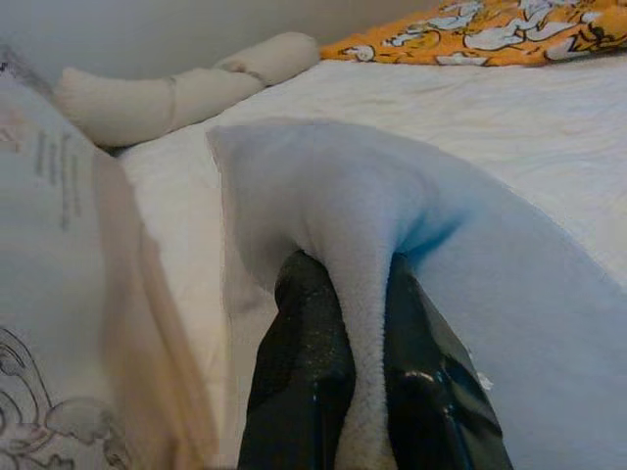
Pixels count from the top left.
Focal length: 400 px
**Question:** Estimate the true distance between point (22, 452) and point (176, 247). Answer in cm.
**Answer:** 38.5 centimetres or so.

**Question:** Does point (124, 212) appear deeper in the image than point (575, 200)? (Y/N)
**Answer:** Y

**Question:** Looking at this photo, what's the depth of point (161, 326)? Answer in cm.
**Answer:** The camera is 42.9 centimetres from point (161, 326).

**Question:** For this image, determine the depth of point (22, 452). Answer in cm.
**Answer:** Close to 18.7 centimetres.

